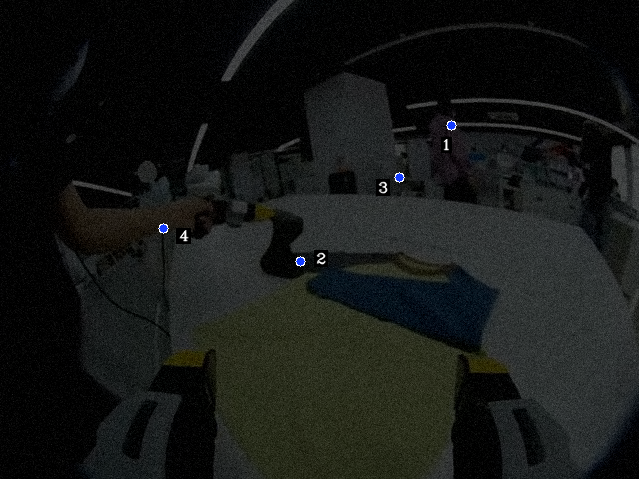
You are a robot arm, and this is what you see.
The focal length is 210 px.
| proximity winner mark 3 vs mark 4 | mark 4 |
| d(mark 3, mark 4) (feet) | 9.0 |
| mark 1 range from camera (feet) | 4.4 |
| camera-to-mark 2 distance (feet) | 1.6 |
